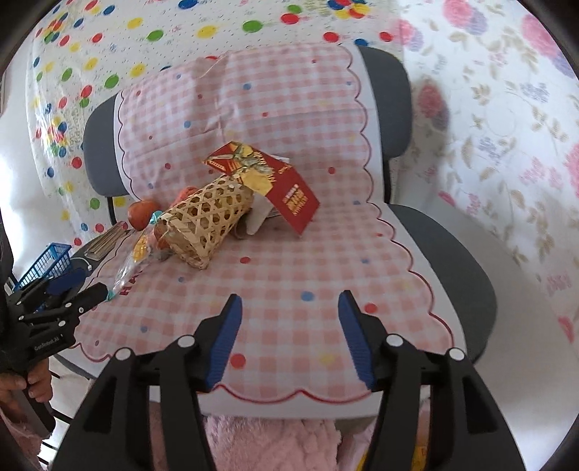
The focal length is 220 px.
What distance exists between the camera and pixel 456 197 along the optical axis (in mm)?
477

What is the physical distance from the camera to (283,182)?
0.33 m

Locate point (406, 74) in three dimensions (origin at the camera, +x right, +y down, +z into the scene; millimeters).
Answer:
(251, -363, 322)

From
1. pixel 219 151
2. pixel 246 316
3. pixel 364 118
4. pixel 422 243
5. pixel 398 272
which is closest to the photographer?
pixel 246 316

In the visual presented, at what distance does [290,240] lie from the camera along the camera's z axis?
342mm

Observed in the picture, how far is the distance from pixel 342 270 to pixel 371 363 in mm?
219

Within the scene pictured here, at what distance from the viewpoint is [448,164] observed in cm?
47.4

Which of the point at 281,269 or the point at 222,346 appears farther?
the point at 281,269

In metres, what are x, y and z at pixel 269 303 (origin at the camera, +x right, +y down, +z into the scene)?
(-0.021, 0.066, 0.243)

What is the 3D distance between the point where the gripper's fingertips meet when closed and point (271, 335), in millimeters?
99

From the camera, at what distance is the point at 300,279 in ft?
0.89

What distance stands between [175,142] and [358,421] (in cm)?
51.5

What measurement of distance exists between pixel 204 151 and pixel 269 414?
43.2 centimetres

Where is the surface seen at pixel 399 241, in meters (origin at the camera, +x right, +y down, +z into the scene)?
(0.171, -0.004, 0.314)

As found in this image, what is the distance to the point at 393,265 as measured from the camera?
0.28m

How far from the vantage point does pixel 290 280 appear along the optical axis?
271 millimetres

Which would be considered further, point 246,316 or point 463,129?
point 463,129

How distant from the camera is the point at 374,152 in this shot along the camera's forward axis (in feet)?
1.30

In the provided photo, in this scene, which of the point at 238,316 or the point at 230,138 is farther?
the point at 230,138

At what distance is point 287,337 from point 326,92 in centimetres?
41.3

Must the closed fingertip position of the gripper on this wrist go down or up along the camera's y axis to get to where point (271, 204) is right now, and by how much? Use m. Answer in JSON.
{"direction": "up", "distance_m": 0.093}

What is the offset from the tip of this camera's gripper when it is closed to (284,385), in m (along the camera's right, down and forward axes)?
(-0.005, 0.090, 0.043)

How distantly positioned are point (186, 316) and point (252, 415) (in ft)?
0.43

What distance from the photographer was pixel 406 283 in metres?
0.25

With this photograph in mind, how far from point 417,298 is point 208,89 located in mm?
486

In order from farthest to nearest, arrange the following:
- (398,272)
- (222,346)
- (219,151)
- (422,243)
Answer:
(219,151), (422,243), (398,272), (222,346)

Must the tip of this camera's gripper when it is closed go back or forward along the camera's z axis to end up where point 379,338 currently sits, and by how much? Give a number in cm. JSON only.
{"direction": "back", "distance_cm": 5.3}
